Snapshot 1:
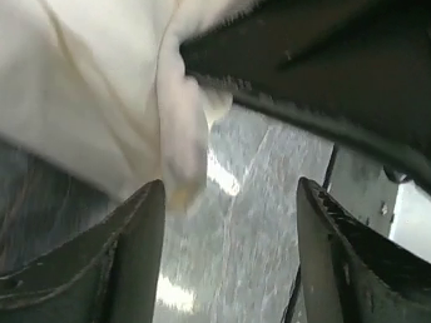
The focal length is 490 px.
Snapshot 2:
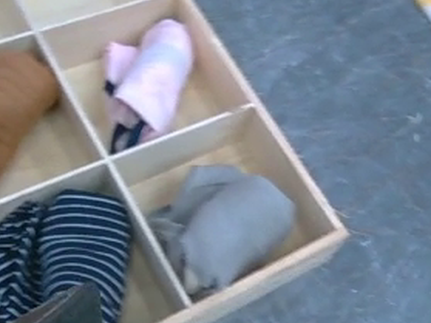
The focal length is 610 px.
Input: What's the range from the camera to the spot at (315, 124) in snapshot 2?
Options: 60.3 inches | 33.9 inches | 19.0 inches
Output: 19.0 inches
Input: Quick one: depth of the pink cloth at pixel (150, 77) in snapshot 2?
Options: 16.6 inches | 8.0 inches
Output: 16.6 inches
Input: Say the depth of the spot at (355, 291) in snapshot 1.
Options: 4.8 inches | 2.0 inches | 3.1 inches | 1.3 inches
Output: 3.1 inches
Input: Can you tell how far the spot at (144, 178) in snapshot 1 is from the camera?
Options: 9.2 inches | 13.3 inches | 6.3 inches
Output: 6.3 inches
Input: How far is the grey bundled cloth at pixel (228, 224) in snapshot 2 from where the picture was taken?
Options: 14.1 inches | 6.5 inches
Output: 14.1 inches
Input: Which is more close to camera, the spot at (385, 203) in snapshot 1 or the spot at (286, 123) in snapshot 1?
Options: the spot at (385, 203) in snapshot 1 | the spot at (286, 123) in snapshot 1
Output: the spot at (286, 123) in snapshot 1
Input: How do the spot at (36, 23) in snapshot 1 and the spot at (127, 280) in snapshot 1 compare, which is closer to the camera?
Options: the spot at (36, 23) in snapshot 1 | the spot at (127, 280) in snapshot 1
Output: the spot at (127, 280) in snapshot 1
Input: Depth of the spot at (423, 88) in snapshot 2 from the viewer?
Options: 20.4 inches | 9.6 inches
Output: 20.4 inches
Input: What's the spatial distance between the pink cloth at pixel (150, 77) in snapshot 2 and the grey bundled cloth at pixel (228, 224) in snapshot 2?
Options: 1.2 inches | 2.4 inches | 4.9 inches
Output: 4.9 inches
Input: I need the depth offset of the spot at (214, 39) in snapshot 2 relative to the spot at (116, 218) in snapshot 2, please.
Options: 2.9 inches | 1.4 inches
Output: 2.9 inches
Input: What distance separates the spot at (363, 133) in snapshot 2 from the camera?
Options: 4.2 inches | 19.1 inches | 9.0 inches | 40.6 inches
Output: 19.1 inches
